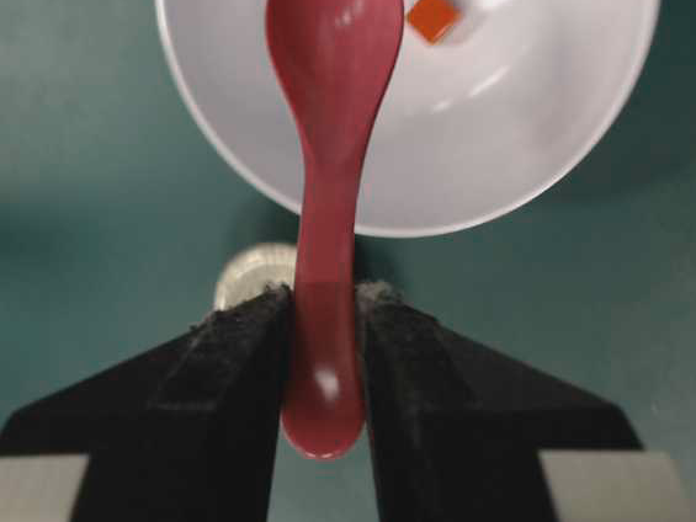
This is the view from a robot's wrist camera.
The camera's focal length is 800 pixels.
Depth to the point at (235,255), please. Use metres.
About 0.353 m.
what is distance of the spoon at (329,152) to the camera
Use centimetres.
About 17.3 cm.
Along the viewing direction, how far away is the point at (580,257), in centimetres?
About 31.7 cm.
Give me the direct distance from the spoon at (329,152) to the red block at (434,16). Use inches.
About 5.1 in.
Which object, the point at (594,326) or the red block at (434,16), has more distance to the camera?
The point at (594,326).
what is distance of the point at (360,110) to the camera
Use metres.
About 0.176 m.
